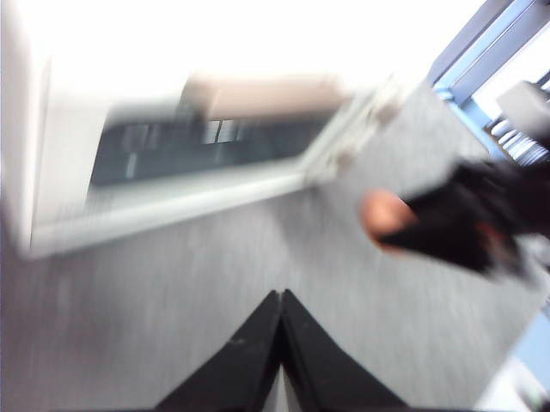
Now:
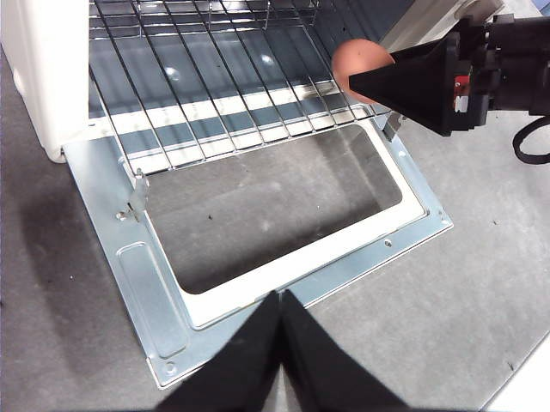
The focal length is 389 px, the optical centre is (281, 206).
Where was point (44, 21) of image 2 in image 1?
[38, 130]
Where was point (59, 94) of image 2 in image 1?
[40, 184]
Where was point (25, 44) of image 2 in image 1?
[18, 145]
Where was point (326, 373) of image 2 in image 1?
on the gripper
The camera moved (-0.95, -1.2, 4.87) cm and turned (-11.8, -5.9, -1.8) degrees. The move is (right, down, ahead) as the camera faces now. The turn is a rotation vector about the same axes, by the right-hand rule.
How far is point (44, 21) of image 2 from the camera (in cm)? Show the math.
Match in image 1: (38, 130)
Lens distortion: small
Corrected for the turn = (38, 130) rotated by (11.8, 5.9, 1.8) degrees = (81, 42)
Shift in x = 81 - 44 = 37 px
Pixels from centre = 81 - 281 = -200 px
Depth = (focal length × move right - pixels from centre × move ahead) / shift = (389 × (-0.95) - (-200) × 4.87) / 37 = (-369.55 - (-974)) / 37 = 604.45 / 37 = 16.3 cm
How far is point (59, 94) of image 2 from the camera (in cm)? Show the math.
Match in image 1: (40, 184)
Lens distortion: small
Corrected for the turn = (40, 184) rotated by (11.8, 5.9, 1.8) degrees = (87, 98)
Shift in x = 87 - 59 = 28 px
Pixels from centre = 87 - 281 = -194 px
Depth = (focal length × move right - pixels from centre × move ahead) / shift = (389 × (-0.95) - (-194) × 4.87) / 28 = (-369.55 - (-944.78)) / 28 = 575.23 / 28 = 20.5 cm
